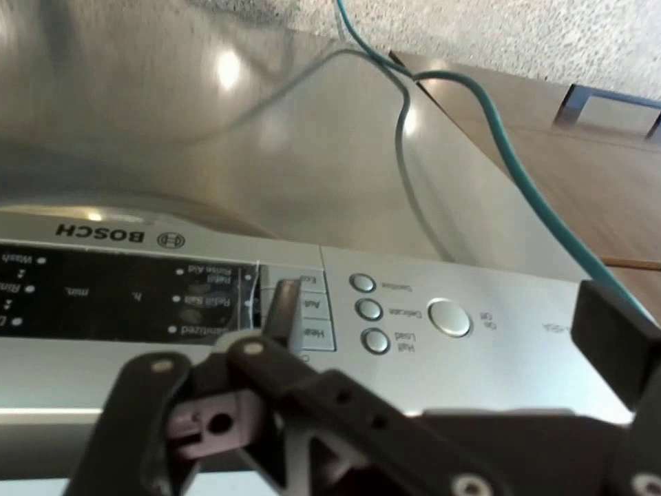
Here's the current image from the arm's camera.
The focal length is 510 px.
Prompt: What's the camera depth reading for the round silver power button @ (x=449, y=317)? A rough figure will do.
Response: I'd estimate 24 centimetres.

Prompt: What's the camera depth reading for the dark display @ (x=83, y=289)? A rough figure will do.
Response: I'd estimate 20 centimetres.

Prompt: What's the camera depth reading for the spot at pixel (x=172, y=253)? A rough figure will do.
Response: I'd estimate 22 centimetres.

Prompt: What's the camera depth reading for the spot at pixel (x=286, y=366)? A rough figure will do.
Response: I'd estimate 11 centimetres.

